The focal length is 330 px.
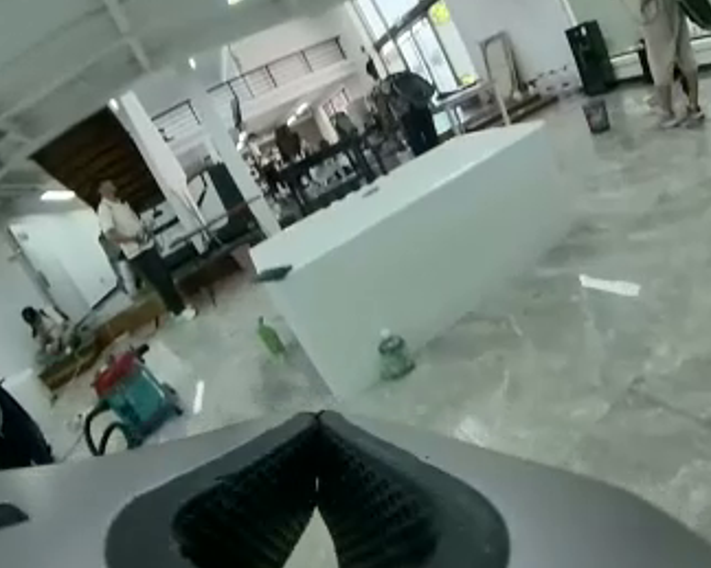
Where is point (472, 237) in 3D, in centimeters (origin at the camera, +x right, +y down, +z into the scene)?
(47.7, -18.0, 131.4)

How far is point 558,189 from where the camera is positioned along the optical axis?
4.816 feet

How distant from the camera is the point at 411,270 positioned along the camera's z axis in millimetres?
1237

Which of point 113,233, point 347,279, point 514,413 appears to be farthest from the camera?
point 113,233

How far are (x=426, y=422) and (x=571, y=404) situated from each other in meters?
0.431

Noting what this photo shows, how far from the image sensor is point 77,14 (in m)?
1.550

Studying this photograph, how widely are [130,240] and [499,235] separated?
123.65 inches

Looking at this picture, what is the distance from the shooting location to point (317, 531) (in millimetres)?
830

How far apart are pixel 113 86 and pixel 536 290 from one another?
14.087 feet

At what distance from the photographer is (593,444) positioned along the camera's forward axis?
0.726 metres

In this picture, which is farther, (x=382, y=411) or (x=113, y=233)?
(x=113, y=233)

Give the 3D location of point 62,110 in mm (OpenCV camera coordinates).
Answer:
(-3246, -1885, 2553)

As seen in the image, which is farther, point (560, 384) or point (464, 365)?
point (464, 365)

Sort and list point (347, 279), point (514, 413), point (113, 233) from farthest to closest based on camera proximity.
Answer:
point (113, 233) → point (347, 279) → point (514, 413)

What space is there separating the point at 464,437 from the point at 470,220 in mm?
798

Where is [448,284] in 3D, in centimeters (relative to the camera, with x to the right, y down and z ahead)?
(37.3, 0.3, 132.0)

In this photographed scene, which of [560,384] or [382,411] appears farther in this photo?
[382,411]

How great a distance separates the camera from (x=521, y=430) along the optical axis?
86.1cm

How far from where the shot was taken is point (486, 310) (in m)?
1.376

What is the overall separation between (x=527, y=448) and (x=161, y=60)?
4353mm

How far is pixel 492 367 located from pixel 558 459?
400 millimetres

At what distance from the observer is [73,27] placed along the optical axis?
5.384ft

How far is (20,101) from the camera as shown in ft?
6.276
